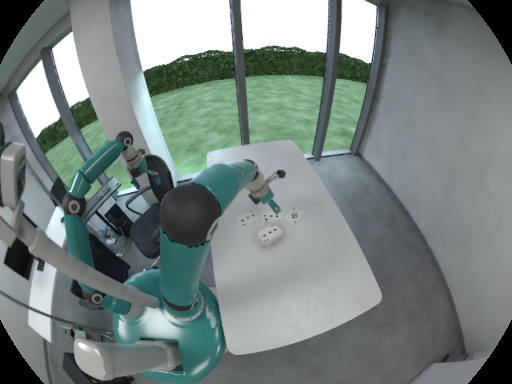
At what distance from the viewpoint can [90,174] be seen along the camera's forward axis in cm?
35.8

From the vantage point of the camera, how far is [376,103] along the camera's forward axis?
1806mm

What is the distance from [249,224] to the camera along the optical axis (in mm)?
721

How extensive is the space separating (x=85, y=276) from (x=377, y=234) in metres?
2.255

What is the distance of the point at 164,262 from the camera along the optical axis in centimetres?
25.4

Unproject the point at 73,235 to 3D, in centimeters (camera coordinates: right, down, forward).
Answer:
(-56.4, 13.4, 30.3)

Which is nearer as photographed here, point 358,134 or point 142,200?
point 142,200

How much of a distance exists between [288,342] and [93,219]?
300.9 cm

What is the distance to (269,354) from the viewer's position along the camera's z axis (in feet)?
3.037

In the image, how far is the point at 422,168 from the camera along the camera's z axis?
134.2cm

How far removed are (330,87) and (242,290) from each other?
2.098 meters

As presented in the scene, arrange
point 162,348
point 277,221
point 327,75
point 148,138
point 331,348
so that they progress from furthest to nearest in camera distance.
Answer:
1. point 327,75
2. point 148,138
3. point 331,348
4. point 277,221
5. point 162,348

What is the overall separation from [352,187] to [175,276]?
7.634ft

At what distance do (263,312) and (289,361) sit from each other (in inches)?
40.82

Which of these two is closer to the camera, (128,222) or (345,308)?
(345,308)

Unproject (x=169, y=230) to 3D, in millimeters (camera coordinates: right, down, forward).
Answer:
(-116, 52, 207)

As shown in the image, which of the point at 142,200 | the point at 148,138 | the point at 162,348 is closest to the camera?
the point at 162,348

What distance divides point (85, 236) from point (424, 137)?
272.2 cm

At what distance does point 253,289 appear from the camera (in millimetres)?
538

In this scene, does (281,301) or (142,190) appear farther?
(142,190)

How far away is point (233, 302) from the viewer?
506 millimetres

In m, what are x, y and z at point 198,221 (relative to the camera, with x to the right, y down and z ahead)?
(-0.073, 0.038, 0.210)

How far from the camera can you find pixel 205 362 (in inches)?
14.63
